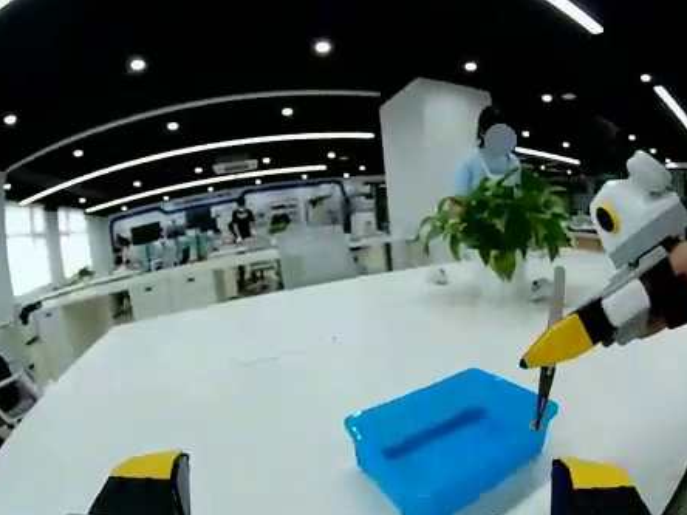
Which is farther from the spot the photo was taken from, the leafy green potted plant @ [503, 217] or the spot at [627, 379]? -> leafy green potted plant @ [503, 217]
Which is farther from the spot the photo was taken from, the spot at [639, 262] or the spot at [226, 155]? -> spot at [226, 155]
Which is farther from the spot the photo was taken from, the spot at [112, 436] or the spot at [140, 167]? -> spot at [140, 167]
